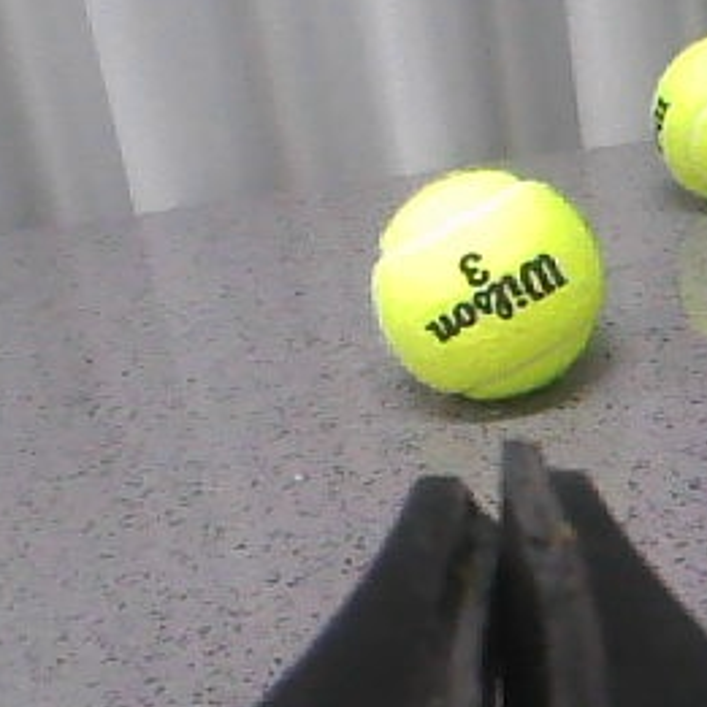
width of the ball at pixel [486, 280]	0.066 meters.
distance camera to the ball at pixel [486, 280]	0.365 meters.
